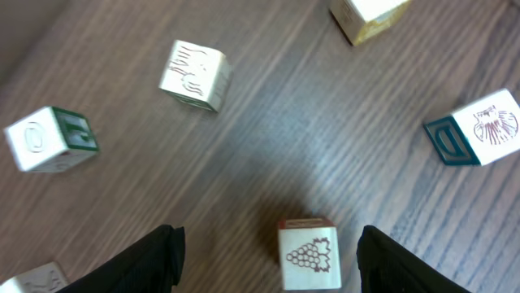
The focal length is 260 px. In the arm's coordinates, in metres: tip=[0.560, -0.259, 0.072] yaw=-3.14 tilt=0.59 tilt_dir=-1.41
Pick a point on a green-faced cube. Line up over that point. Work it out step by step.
Green-faced cube: at (51, 139)
Where the gripper would land: (270, 214)
Offset right in the image ≈ -0.127 m
Offset up in the image ≈ 0.043 m
Image right, in the arm's axes = (cos(yaw), sin(yaw)) = (cos(-3.14), sin(-3.14)) = (-1.000, -0.002)
Image up, in the arm's axes = (-sin(yaw), cos(yaw)) = (0.002, -1.000)
Move = offset right × image right + offset up × image up = -0.127 × (-1.000, -0.002) + 0.043 × (0.002, -1.000) = (0.127, -0.043) m
Target = tip + move = (0.560, -0.259) + (0.127, -0.043) = (0.687, -0.302) m
Distance to move = √(0.127² + (-0.043)²) = 0.134 m
Lined up before the move (within 0.02 m)? 0.134 ≥ 0.02, so no
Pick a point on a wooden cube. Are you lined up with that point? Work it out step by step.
Wooden cube: at (307, 236)
Where the gripper would land: (270, 214)
Offset right in the image ≈ 0.020 m
Offset up in the image ≈ -0.006 m
Image right, in the arm's axes = (cos(yaw), sin(yaw)) = (cos(-3.14), sin(-3.14)) = (-1.000, -0.002)
Image up, in the arm's axes = (-sin(yaw), cos(yaw)) = (0.002, -1.000)
Move = offset right × image right + offset up × image up = 0.020 × (-1.000, -0.002) + (-0.006) × (0.002, -1.000) = (-0.020, 0.006) m
Target = tip + move = (0.560, -0.259) + (-0.020, 0.006) = (0.540, -0.253) m
Distance to move = √((-0.020)² + 0.006²) = 0.021 m
Lined up (within 0.02 m)? 0.021 ≥ 0.02, so no
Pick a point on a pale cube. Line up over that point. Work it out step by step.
Pale cube: at (44, 279)
Where the gripper would land: (270, 214)
Offset right in the image ≈ -0.140 m
Offset up in the image ≈ -0.042 m
Image right, in the arm's axes = (cos(yaw), sin(yaw)) = (cos(-3.14), sin(-3.14)) = (-1.000, -0.002)
Image up, in the arm's axes = (-sin(yaw), cos(yaw)) = (0.002, -1.000)
Move = offset right × image right + offset up × image up = -0.140 × (-1.000, -0.002) + (-0.042) × (0.002, -1.000) = (0.140, 0.042) m
Target = tip + move = (0.560, -0.259) + (0.140, 0.042) = (0.700, -0.217) m
Distance to move = √(0.140² + 0.042²) = 0.146 m
Lined up before the move (within 0.02 m)? 0.146 ≥ 0.02, so no
